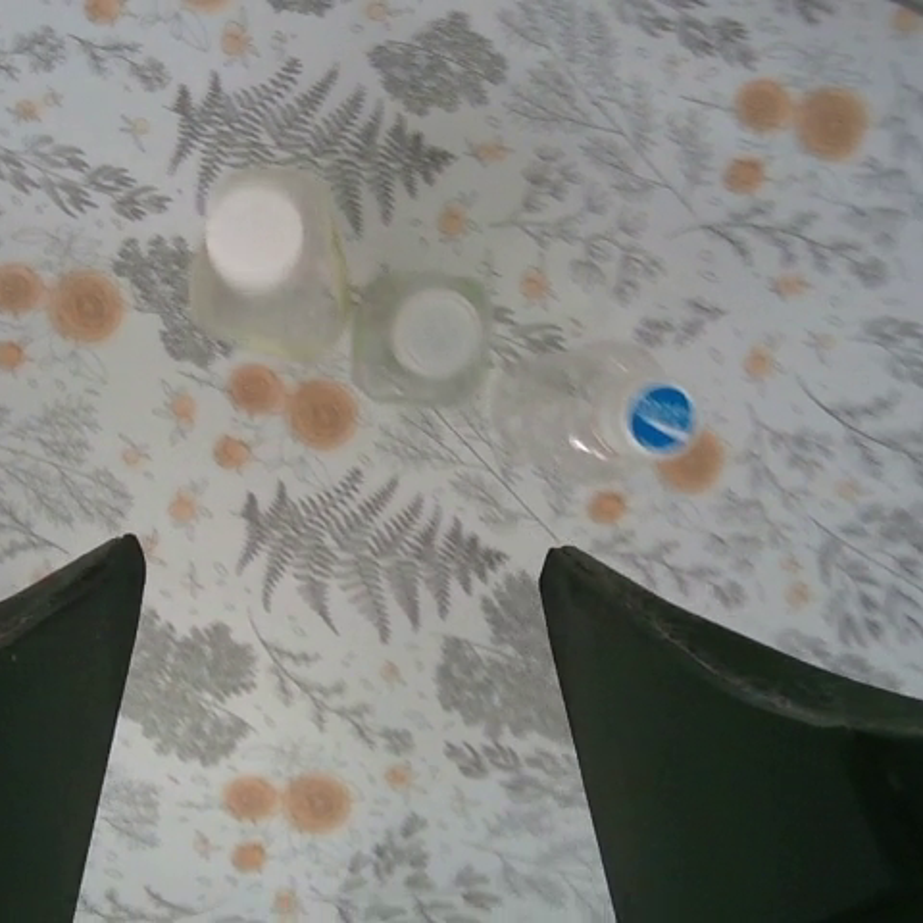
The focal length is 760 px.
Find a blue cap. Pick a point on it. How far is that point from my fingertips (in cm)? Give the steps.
Where the fingertips would meet: pixel (341, 556), depth: about 14.9 cm
Blue cap: pixel (660, 414), depth: about 27.6 cm
Ahead = object depth - fingertip depth = 27.6 - 14.9 = 12.7 cm
Right of the fingertips: about 11.6 cm
Down from the fingertips: about -3.5 cm
Distance = sqrt(ahead^2 + right^2 + down^2) = sqrt(12.7^2 + 11.6^2 + (-3.5)^2) = 17.6 cm
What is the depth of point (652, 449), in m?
0.278
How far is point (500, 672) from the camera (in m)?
0.454
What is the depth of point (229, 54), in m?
0.415
